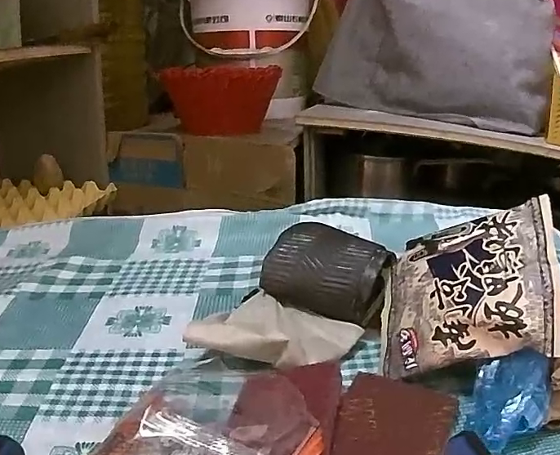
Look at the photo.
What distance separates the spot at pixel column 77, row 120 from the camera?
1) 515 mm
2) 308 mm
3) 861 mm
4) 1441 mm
3
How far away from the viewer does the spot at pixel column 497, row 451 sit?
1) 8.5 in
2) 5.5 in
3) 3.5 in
1
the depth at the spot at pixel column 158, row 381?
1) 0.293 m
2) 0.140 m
1
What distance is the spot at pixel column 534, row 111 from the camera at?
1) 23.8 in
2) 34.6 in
2
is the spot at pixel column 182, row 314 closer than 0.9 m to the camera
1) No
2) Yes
2
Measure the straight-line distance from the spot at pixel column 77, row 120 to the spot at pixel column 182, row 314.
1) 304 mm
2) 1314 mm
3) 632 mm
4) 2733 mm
3
